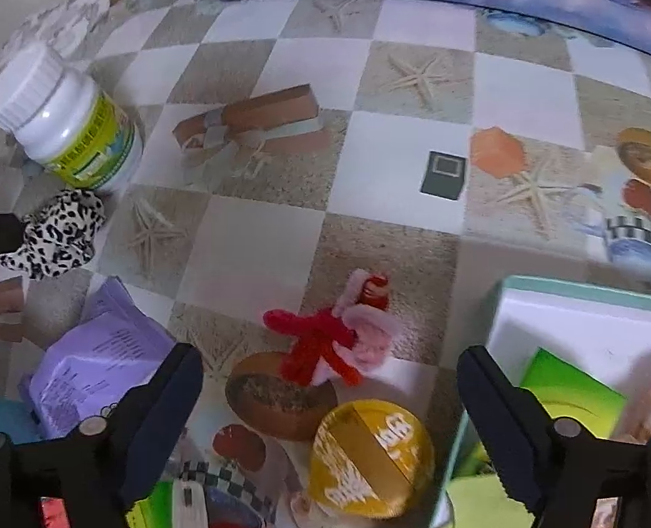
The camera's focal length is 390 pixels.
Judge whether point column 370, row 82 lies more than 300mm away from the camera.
nope
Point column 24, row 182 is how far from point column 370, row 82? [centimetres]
28.8
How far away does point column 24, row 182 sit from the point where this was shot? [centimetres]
24.6
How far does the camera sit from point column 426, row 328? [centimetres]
16.2
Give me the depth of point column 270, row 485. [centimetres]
15.3
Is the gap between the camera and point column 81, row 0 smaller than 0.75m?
yep
